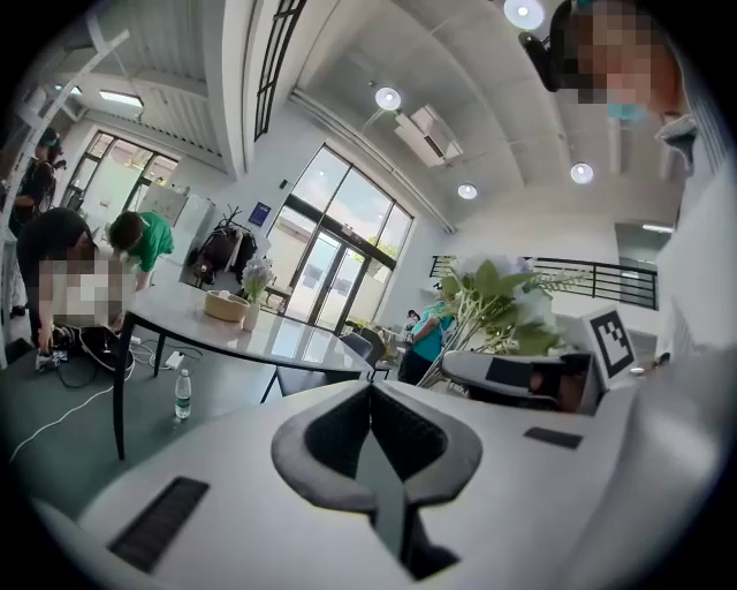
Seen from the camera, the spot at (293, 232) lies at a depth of 3.7 metres.
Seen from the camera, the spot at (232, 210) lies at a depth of 2.7 metres.
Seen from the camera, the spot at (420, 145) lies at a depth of 3.3 metres.
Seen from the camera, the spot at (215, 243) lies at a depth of 2.3 metres.
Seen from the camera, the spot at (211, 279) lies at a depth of 2.3 metres.
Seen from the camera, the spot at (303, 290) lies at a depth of 4.0 metres.
